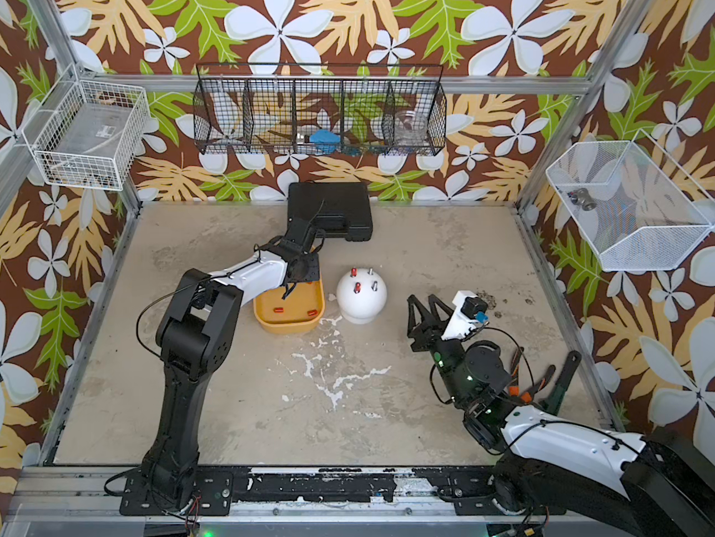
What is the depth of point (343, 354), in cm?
92.9
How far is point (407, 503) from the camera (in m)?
0.745
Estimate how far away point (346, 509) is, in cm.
74.4
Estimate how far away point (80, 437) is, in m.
0.828
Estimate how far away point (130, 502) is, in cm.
74.4
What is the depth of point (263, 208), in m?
1.222
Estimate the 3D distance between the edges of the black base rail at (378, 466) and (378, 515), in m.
0.079
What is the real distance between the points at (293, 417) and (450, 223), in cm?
70.2
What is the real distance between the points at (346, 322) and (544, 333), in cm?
47.0
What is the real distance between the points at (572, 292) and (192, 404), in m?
0.969
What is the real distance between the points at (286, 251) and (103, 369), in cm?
50.6
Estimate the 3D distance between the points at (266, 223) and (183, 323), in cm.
63.7
